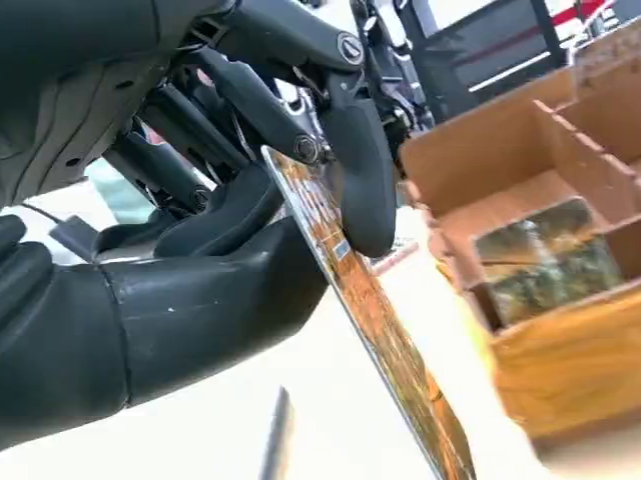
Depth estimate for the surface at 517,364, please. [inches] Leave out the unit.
6.9
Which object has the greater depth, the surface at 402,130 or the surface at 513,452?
surface at 402,130
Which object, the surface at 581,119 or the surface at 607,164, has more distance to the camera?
surface at 581,119
